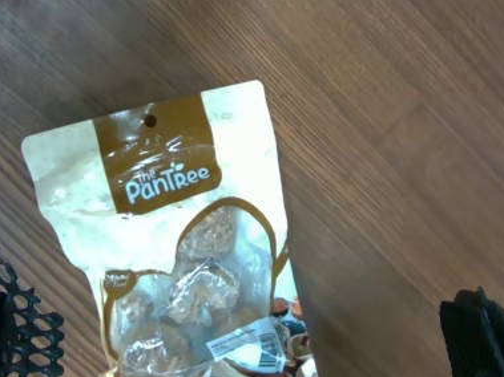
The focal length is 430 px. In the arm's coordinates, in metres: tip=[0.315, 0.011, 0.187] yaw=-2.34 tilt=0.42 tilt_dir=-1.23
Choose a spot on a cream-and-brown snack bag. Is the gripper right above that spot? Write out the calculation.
Cream-and-brown snack bag: at (157, 174)
Spot straight below the gripper: (176, 195)
Offset right in the picture ≈ -0.011 m
Offset up in the picture ≈ 0.013 m
Picture right, in the arm's axes = (cos(yaw), sin(yaw)) = (cos(-2.34), sin(-2.34)) = (-0.696, -0.718)
Picture up, in the arm's axes = (-sin(yaw), cos(yaw)) = (0.718, -0.696)
Move = offset right * picture right + offset up * picture up = -0.011 * (-0.696, -0.718) + 0.013 * (0.718, -0.696) = (0.017, -0.001) m
Target = tip + move = (0.315, 0.011) + (0.017, -0.001) = (0.332, 0.010) m
Length of the move = sqrt(0.017^2 + (-0.001)^2) = 0.017 m
Lined up (within 0.02 m)? 0.017 < 0.02, so yes
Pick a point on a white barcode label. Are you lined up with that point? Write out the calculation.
White barcode label: at (249, 347)
Spot straight below the gripper: (176, 195)
Offset right in the picture ≈ 0.045 m
Offset up in the picture ≈ -0.095 m
Picture right, in the arm's axes = (cos(yaw), sin(yaw)) = (cos(-2.34), sin(-2.34)) = (-0.696, -0.718)
Picture up, in the arm's axes = (-sin(yaw), cos(yaw)) = (0.718, -0.696)
Move = offset right * picture right + offset up * picture up = 0.045 * (-0.696, -0.718) + (-0.095) * (0.718, -0.696) = (-0.100, 0.034) m
Target = tip + move = (0.315, 0.011) + (-0.100, 0.034) = (0.215, 0.045) m
Length of the move = sqrt((-0.100)^2 + 0.034^2) = 0.106 m
Lined up (within 0.02 m)? 0.106 >= 0.02, so no
